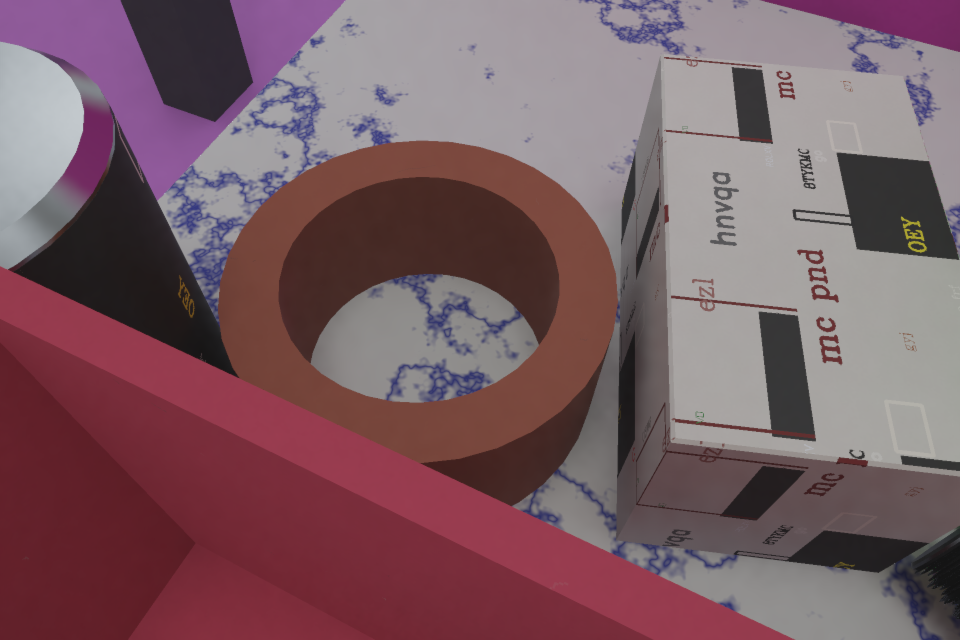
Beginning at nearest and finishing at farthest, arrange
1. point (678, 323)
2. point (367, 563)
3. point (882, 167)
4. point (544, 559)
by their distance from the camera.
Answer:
point (544, 559) → point (367, 563) → point (678, 323) → point (882, 167)

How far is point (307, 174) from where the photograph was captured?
22.2 cm

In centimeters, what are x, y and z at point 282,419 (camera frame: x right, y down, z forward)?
(-2.6, 1.3, 9.8)

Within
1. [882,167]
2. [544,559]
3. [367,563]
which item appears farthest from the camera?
[882,167]

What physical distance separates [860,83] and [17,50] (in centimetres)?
22.0

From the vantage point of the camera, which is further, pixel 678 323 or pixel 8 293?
pixel 678 323

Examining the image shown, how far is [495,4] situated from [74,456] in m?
0.286

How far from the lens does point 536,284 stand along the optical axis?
0.231m

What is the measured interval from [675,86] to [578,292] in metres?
0.071

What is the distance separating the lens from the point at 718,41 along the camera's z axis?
1.117ft

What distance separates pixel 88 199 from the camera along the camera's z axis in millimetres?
138

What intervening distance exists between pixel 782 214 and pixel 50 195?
0.165 meters

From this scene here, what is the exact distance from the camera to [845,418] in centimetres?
15.8

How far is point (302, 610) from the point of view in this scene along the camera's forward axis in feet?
0.643

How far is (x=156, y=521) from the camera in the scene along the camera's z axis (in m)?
0.182

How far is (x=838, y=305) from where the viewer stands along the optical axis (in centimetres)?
17.5

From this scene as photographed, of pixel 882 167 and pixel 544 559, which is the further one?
pixel 882 167

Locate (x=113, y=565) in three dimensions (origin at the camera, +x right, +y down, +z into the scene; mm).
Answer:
(-85, 57, 172)

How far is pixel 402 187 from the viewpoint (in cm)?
22.5

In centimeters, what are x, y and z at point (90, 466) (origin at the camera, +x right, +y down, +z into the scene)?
(-7.9, 3.0, 15.1)

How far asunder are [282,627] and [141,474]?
6.4 centimetres

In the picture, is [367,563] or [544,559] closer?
[544,559]

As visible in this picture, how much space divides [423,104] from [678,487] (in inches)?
7.97
